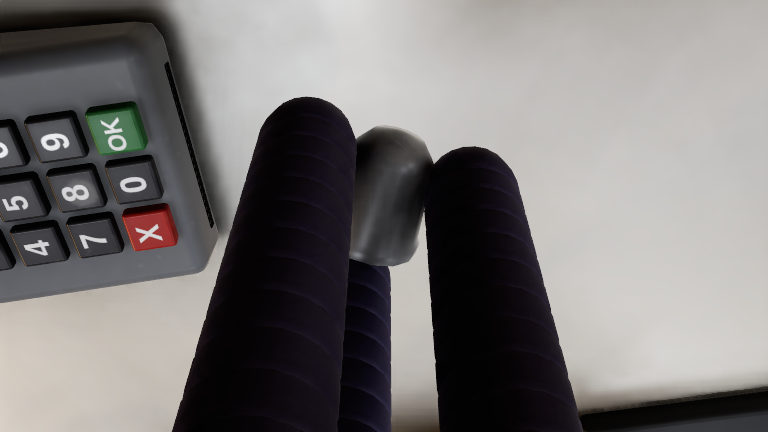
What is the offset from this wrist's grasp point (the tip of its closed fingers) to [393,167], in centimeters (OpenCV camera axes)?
(0.3, -0.2, -1.6)

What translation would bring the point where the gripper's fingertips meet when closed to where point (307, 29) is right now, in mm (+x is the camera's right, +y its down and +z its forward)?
(-20, -46, 66)

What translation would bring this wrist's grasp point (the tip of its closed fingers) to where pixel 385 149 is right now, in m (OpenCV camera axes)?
(0.002, -0.005, -0.016)

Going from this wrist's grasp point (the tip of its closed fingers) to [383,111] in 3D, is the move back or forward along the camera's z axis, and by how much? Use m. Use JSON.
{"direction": "forward", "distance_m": 0.079}

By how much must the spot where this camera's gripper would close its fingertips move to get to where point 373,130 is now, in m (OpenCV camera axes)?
(0.000, -0.009, -0.012)

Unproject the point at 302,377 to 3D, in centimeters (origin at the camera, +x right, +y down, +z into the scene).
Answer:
(-0.8, 1.7, 7.6)

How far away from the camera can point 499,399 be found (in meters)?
0.083

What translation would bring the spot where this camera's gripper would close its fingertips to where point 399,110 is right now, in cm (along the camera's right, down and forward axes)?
(0.6, -2.5, 7.8)

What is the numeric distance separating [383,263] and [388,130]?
0.024m

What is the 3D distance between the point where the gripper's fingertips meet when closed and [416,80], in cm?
8.0

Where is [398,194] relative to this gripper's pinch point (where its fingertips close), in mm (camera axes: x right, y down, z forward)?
(4, 2, -15)

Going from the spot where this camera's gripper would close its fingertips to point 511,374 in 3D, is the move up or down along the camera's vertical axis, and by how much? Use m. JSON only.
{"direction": "down", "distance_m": 0.025}

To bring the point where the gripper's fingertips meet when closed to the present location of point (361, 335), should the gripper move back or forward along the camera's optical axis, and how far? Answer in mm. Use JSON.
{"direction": "back", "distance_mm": 21}

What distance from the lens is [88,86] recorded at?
19.7 cm

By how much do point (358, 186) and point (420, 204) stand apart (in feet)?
0.039

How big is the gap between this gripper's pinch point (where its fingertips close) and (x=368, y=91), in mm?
81

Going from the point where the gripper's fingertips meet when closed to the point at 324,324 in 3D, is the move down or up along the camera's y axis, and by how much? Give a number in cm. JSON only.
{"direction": "down", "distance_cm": 1.8}

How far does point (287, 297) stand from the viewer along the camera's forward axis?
0.271 ft

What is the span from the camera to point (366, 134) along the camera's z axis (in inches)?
5.08

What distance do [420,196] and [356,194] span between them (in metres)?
0.011
